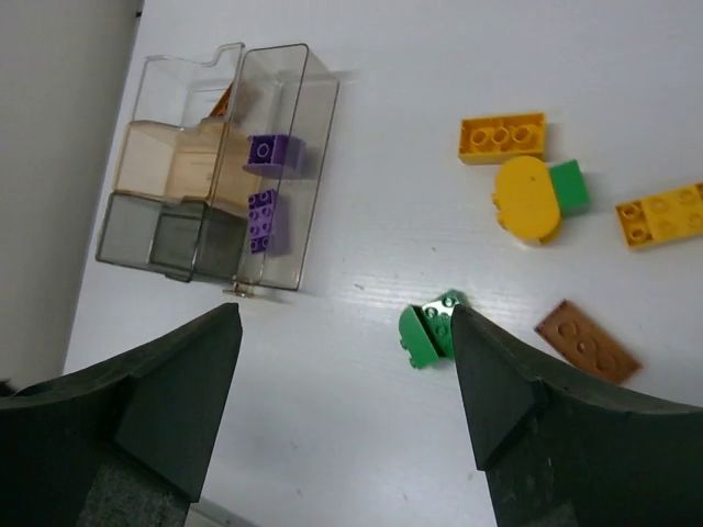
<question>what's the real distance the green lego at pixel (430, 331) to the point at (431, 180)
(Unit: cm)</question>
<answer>13.3</answer>
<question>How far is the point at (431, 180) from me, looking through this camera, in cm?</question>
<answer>37.7</answer>
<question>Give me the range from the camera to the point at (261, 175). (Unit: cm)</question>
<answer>44.8</answer>
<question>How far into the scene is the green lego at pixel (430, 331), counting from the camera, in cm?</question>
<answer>33.0</answer>
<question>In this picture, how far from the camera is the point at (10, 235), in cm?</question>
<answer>55.7</answer>
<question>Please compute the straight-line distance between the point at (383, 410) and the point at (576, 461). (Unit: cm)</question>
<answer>31.7</answer>
